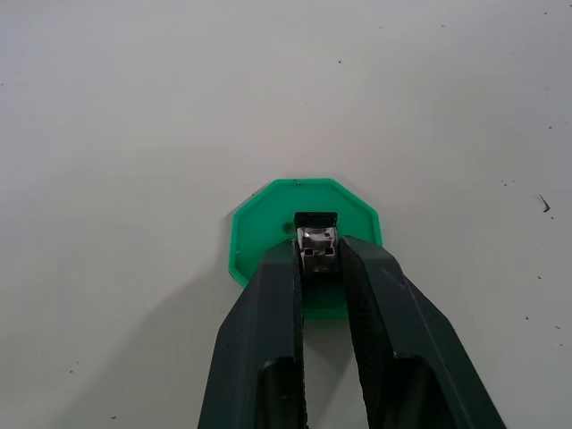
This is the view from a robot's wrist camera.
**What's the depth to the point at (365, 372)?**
roughly 72 millimetres

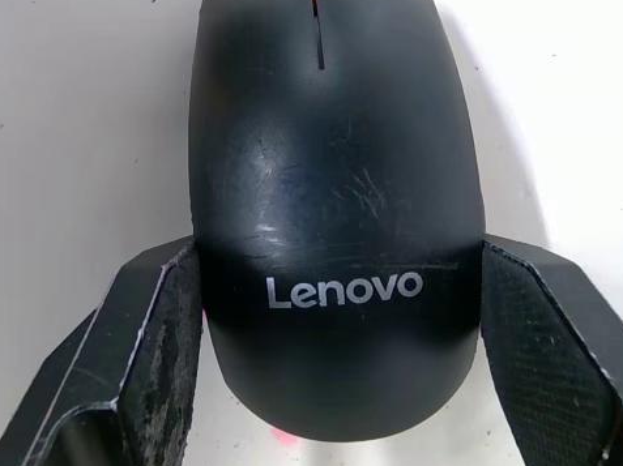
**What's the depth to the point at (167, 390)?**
roughly 69 millimetres

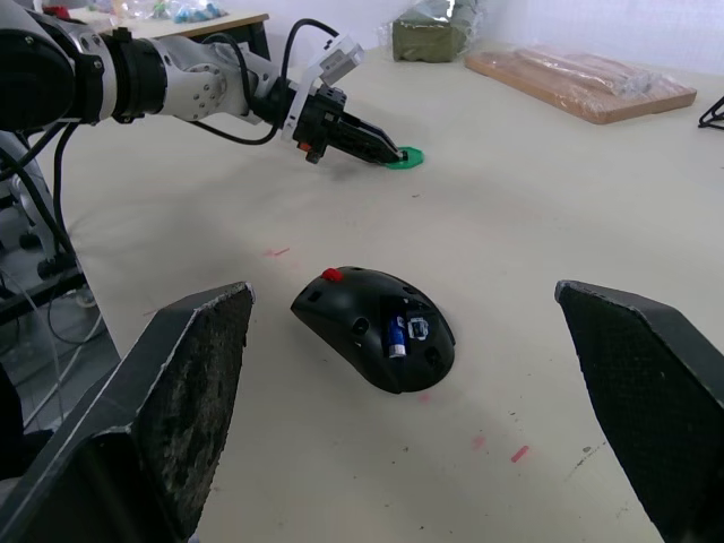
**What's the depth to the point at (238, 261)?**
roughly 344 millimetres

